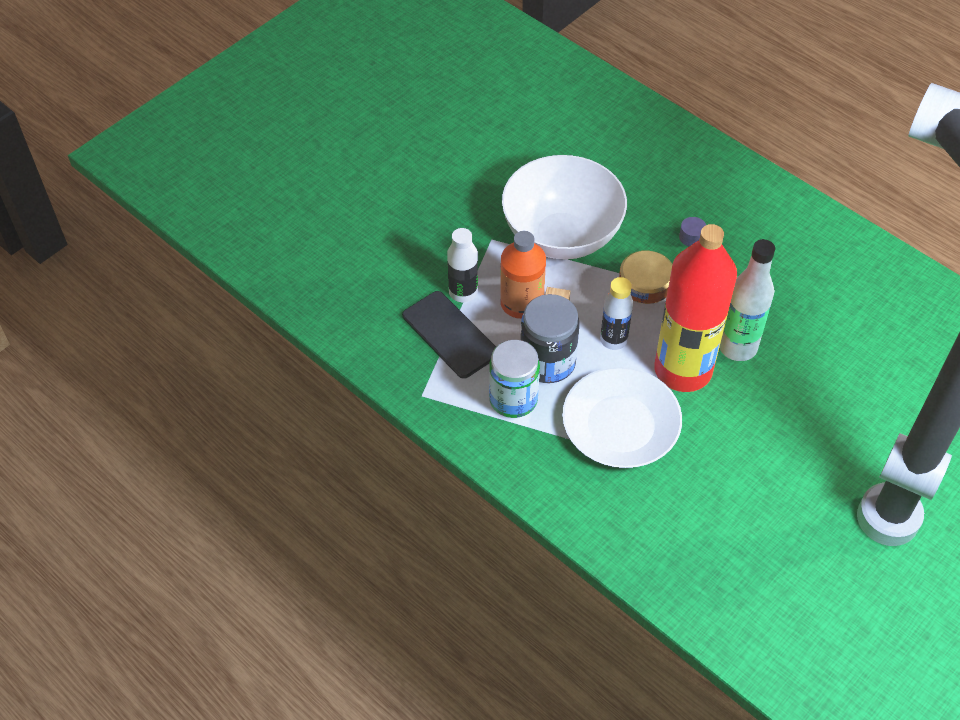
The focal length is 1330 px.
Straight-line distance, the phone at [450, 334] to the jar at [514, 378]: 0.20 m.
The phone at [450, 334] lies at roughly 2.02 m from the camera.
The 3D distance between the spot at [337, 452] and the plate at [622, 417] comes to 0.90 m.
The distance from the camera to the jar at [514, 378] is 1.86 m.
